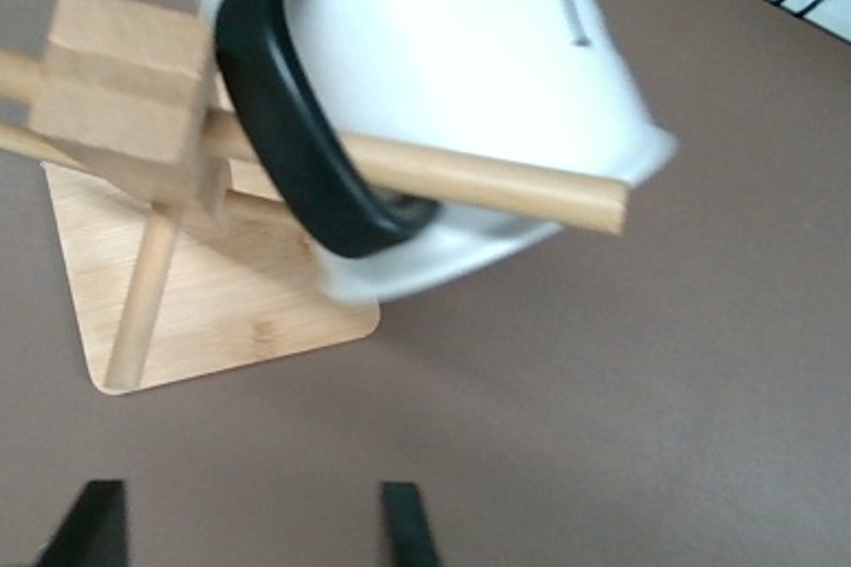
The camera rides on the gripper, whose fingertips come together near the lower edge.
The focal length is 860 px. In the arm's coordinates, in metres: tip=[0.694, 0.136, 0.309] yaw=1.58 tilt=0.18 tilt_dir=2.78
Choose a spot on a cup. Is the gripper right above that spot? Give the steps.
Cup: at (406, 1)
Going straight down, the gripper lands at: (248, 392)
Gap right in the picture ≈ 0.033 m
Gap up in the picture ≈ 0.107 m
Picture right, in the arm's axes = (cos(yaw), sin(yaw)) = (cos(1.58), sin(1.58)) = (-0.009, 1.000)
Picture up, in the arm's axes = (-sin(yaw), cos(yaw)) = (-1.000, -0.009)
Move = gap right · picture right + gap up · picture up = 0.033 · (-0.009, 1.000) + 0.107 · (-1.000, -0.009) = (-0.107, 0.032) m
Goal = tip + move = (0.694, 0.136) + (-0.107, 0.032) = (0.587, 0.168) m
Length of the move = √((-0.107)² + 0.032²) = 0.112 m
Lined up (within 0.02 m)? 0.112 ≥ 0.02, so no
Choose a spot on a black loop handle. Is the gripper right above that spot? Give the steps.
Black loop handle: at (356, 221)
Going straight down, the gripper lands at: (248, 392)
Gap right in the picture ≈ 0.021 m
Gap up in the picture ≈ 0.064 m
Picture right, in the arm's axes = (cos(yaw), sin(yaw)) = (cos(1.58), sin(1.58)) = (-0.009, 1.000)
Picture up, in the arm's axes = (-sin(yaw), cos(yaw)) = (-1.000, -0.009)
Move = gap right · picture right + gap up · picture up = 0.021 · (-0.009, 1.000) + 0.064 · (-1.000, -0.009) = (-0.064, 0.020) m
Goal = tip + move = (0.694, 0.136) + (-0.064, 0.020) = (0.630, 0.156) m
Length of the move = √((-0.064)² + 0.020²) = 0.067 m
Lined up (within 0.02 m)? 0.067 ≥ 0.02, so no
